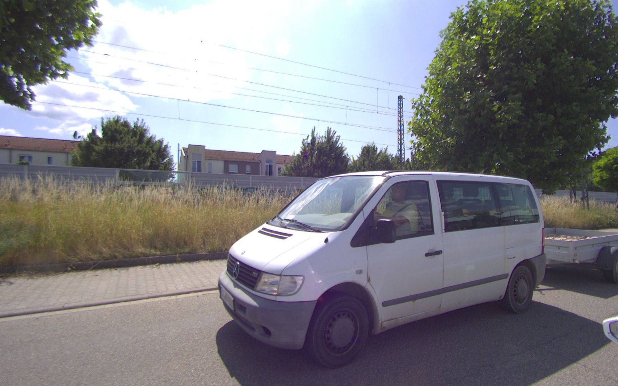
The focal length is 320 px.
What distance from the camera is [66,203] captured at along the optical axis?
750 centimetres

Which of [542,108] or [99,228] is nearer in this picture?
[99,228]

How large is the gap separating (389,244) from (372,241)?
0.18 meters

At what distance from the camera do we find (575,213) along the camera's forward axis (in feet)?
57.3

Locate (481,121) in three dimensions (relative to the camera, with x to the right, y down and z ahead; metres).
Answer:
(5.85, -2.43, 10.88)

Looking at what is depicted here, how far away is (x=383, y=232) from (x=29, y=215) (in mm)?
8022

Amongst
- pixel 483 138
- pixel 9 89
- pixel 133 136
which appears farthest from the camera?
pixel 133 136

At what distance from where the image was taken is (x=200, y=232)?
8.15 meters

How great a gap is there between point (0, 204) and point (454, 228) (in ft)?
29.6

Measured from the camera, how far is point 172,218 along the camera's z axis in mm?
7910

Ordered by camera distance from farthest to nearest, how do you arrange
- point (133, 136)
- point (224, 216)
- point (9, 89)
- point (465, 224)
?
point (133, 136), point (224, 216), point (9, 89), point (465, 224)

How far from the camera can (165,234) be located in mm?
7639

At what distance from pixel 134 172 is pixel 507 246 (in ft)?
89.5

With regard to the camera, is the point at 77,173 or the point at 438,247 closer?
the point at 438,247

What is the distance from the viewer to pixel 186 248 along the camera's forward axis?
7.53m

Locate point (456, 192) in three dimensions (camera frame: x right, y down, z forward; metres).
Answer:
(1.93, -0.04, 4.22)

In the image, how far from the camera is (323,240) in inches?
140

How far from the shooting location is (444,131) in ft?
46.4

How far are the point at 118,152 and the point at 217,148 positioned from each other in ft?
94.8

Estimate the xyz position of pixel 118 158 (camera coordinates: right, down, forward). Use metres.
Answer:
(-15.35, -2.84, 25.28)

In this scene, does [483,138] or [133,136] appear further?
[133,136]

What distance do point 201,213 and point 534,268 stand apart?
757cm

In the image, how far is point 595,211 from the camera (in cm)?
1908
